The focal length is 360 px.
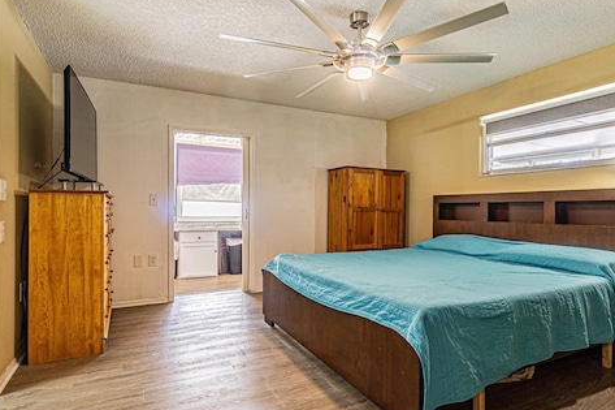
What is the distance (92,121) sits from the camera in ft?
11.4

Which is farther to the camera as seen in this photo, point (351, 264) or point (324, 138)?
point (324, 138)

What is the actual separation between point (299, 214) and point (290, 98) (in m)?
1.50

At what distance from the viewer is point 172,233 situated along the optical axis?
14.1 feet

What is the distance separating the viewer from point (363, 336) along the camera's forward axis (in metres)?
1.91

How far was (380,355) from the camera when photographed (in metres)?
1.76

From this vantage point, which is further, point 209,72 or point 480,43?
point 209,72

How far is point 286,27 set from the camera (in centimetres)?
281

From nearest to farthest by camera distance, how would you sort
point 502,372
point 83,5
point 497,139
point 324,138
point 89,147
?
point 502,372 → point 83,5 → point 89,147 → point 497,139 → point 324,138

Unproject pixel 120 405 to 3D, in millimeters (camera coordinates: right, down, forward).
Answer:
(-1013, 1093, 1997)

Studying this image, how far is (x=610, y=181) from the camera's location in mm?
2912

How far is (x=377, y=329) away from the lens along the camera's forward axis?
70.6 inches

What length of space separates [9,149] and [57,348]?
137 centimetres

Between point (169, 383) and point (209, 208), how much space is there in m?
4.52

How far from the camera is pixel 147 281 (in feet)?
13.7

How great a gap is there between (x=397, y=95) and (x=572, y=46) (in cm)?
178

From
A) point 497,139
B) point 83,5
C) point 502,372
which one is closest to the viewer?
point 502,372

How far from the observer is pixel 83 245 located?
2.66 m

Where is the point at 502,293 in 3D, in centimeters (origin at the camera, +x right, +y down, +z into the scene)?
(103, 47, 184)

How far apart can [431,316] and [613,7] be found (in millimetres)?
2515

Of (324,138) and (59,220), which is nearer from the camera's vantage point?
(59,220)

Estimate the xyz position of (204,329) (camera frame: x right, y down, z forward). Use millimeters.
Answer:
(-898, 1107, 3226)

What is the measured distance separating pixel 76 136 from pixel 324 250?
3231mm
